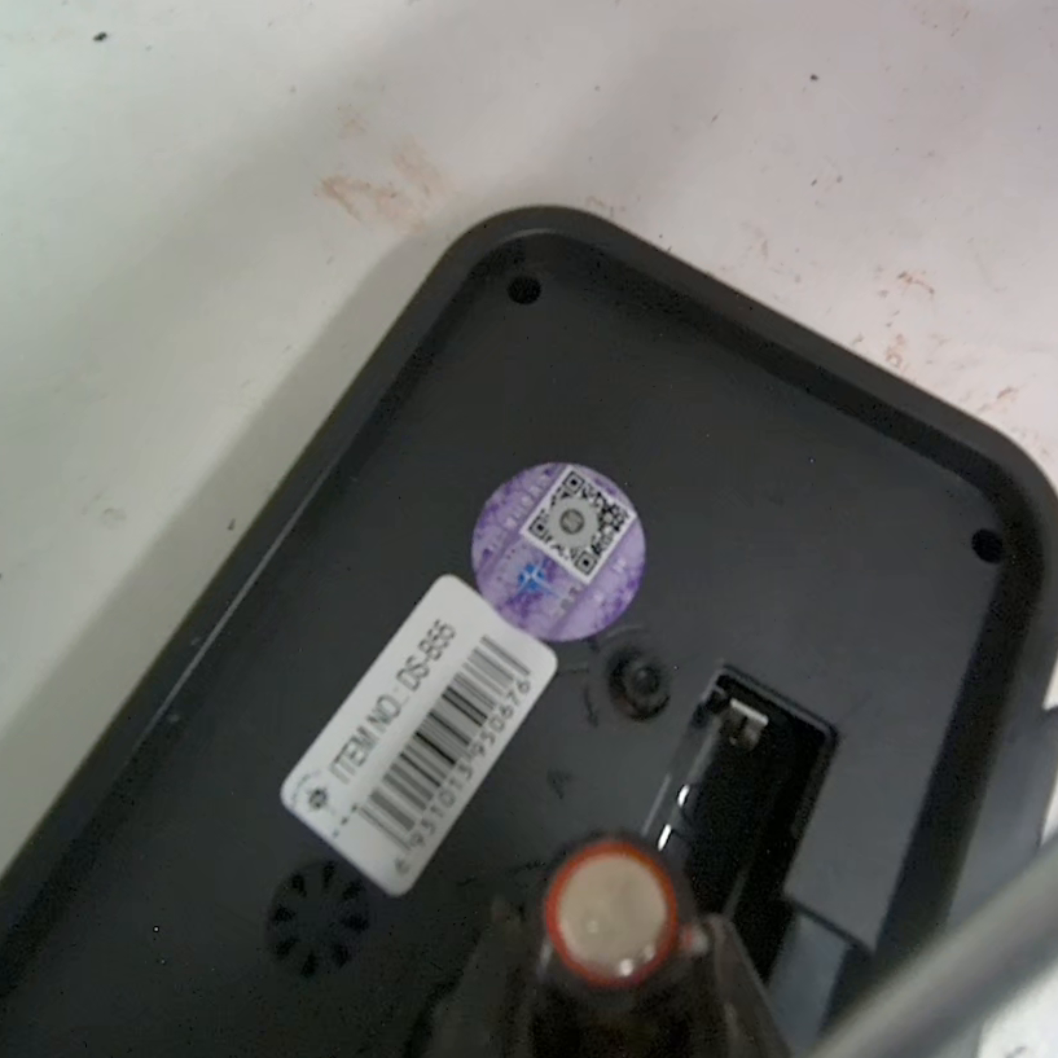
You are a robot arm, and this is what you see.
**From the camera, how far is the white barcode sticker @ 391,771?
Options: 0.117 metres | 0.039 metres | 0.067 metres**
0.117 metres

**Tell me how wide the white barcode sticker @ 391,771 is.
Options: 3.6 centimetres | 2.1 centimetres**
2.1 centimetres

